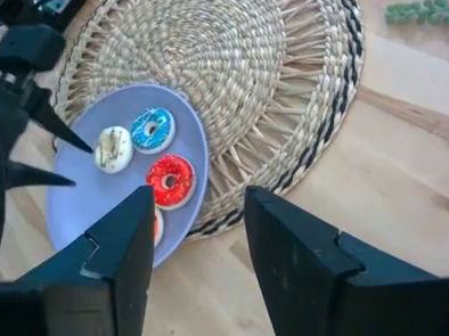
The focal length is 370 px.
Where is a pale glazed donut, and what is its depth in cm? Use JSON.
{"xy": [113, 149], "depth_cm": 38.6}
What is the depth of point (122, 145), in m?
0.382
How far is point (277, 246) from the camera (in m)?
0.081
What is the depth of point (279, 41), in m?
0.355
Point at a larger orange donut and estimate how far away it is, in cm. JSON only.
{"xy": [171, 178], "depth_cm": 34.5}
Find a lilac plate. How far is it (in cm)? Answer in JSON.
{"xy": [78, 205], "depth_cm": 40.2}
